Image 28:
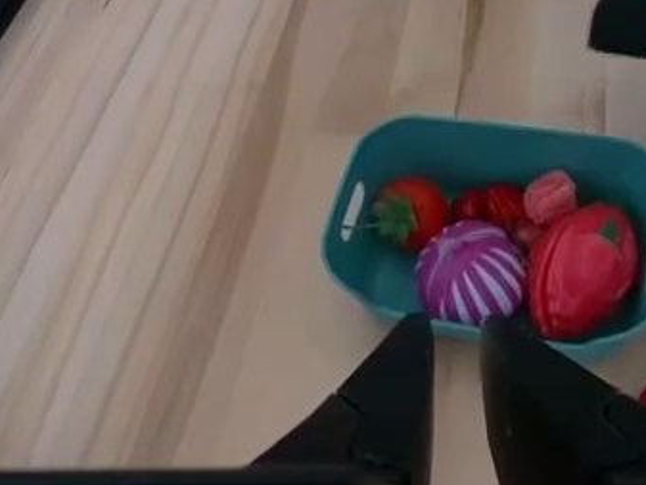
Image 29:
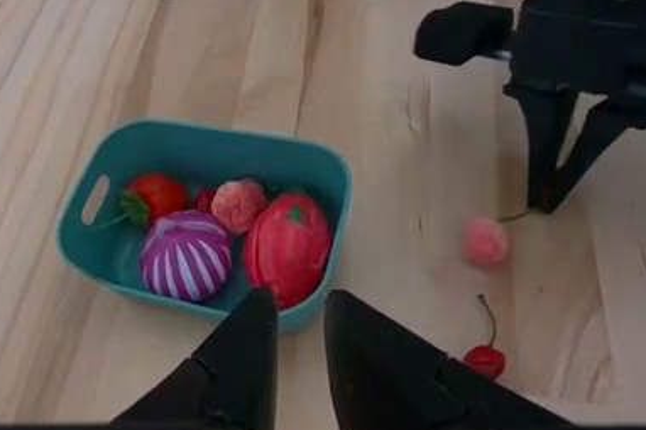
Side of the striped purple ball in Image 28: right.
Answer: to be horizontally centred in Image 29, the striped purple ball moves right.
